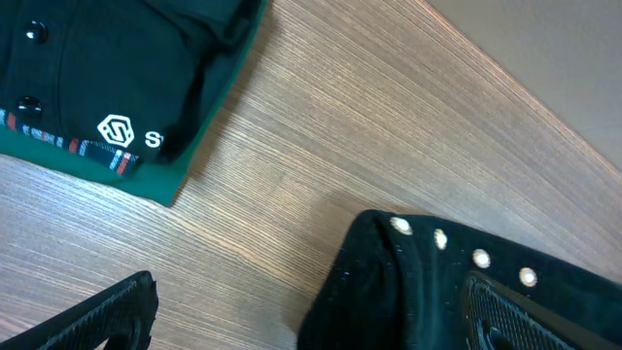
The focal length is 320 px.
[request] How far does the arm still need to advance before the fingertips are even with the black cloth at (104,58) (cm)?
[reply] 14.0 cm from the fingertips.
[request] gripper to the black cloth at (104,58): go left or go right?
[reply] Should be left.
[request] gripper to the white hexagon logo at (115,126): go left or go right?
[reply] It's left for the white hexagon logo at (115,126).
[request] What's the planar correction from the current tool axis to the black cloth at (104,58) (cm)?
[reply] Move the gripper 13.1 cm to the left and 5.2 cm up.
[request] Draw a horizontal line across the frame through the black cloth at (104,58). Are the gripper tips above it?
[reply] No.
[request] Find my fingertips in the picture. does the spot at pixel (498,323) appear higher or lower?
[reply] The spot at pixel (498,323) is lower in the picture.
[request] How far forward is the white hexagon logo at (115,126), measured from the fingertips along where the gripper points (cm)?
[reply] Still 12.6 cm.
